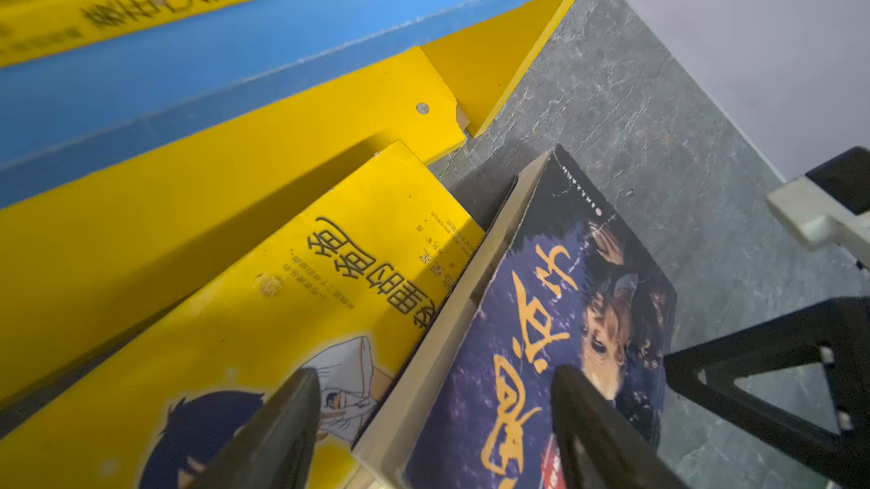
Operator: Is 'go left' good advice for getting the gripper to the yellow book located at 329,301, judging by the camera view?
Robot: yes
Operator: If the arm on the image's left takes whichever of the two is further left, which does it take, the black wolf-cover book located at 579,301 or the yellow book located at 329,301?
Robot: the yellow book
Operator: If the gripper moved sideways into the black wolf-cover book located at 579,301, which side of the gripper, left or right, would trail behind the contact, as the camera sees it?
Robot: left
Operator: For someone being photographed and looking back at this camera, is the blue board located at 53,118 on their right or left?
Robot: right
